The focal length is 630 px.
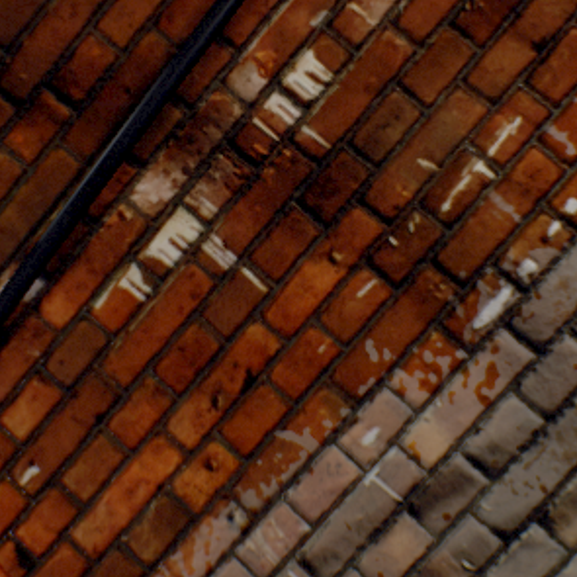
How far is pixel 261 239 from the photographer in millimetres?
1296

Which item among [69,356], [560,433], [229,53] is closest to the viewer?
[229,53]

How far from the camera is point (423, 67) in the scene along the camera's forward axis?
120 centimetres

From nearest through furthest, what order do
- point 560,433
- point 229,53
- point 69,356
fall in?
point 229,53 → point 560,433 → point 69,356

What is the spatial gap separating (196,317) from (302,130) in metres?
0.45

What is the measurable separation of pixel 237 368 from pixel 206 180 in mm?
392

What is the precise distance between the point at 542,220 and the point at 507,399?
35 cm

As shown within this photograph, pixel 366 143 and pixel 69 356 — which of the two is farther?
pixel 69 356

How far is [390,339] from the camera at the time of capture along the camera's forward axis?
1.31 meters

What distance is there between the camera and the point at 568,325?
1.26 m

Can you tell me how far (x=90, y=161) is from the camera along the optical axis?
4.21 feet

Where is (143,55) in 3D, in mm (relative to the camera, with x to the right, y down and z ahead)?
(-302, -484, 1224)

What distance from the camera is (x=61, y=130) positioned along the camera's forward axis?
4.15 ft

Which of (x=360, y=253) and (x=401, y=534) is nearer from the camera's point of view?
(x=360, y=253)

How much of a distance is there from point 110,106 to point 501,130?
80 centimetres

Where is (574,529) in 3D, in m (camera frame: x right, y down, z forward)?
(0.54, 0.43, 1.32)

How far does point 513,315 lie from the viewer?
127 centimetres

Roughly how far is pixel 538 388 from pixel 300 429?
47cm

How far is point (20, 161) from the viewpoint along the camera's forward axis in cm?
128

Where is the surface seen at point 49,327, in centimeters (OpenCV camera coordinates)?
(-51, 7, 137)

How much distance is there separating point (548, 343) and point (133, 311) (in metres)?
0.83

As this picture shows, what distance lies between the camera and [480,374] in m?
1.30

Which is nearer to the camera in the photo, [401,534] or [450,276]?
[450,276]
